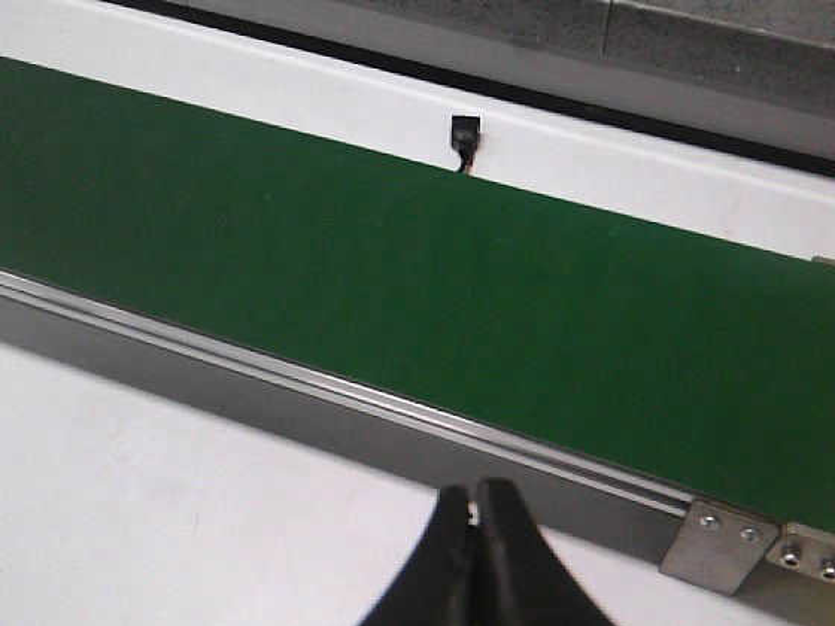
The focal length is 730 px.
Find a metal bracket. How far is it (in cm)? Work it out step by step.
Position in the image: (720, 547)
Edges: (677, 533), (756, 562)
Apparent span = √((756 - 677)² + (562 - 533)²) = 84 px
Actual span ≈ 3.3 cm
Distance from the camera = focal length · actual span / apparent span = 730 · 3.3 / 84 = 28.7 cm
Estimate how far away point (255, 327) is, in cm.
33.3
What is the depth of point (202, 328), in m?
0.33
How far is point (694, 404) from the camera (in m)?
0.31
